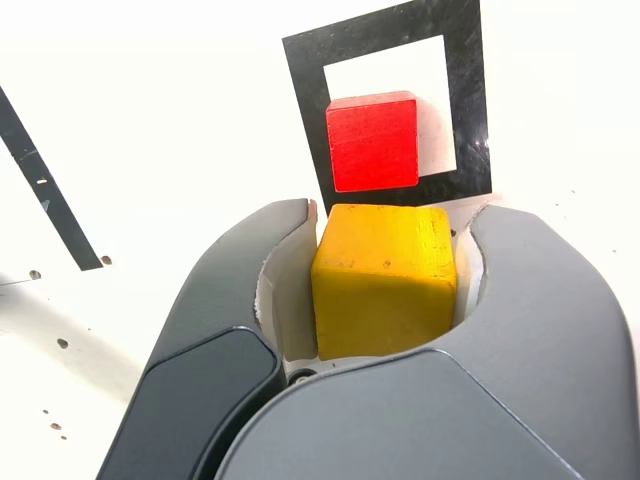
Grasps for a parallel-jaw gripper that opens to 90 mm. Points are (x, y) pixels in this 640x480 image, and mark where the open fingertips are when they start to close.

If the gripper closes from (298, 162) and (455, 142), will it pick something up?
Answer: Yes

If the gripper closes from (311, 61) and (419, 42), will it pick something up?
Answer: No

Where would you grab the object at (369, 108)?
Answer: [[315, 141], [433, 128]]

